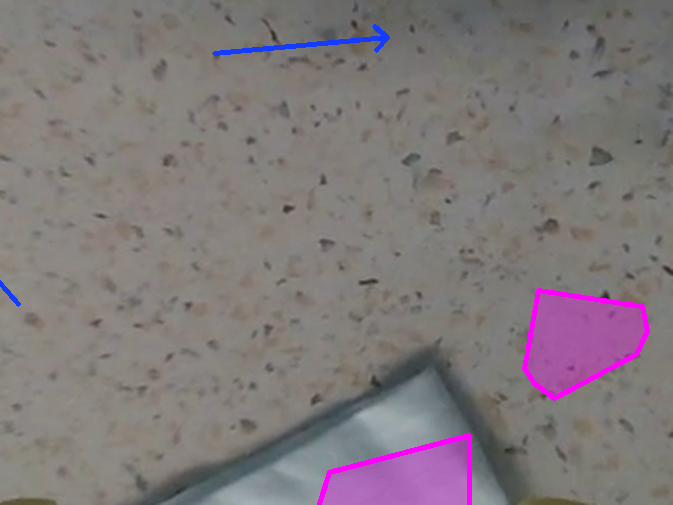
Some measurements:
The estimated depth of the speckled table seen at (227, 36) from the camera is 15.6 cm.
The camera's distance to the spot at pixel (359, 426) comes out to 15.7 cm.
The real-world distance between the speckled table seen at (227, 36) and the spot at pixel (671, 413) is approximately 10.4 cm.
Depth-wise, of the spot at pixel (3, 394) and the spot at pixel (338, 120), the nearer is the spot at pixel (338, 120).
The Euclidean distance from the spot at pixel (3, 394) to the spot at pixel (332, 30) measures 10.6 cm.
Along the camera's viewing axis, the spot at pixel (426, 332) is 15.2 cm out.
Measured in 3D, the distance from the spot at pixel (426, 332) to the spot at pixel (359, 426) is 2.2 cm.
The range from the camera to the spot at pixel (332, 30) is 15.1 cm.
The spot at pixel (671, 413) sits 14.3 cm from the camera.
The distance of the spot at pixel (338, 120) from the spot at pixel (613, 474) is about 7.9 cm.
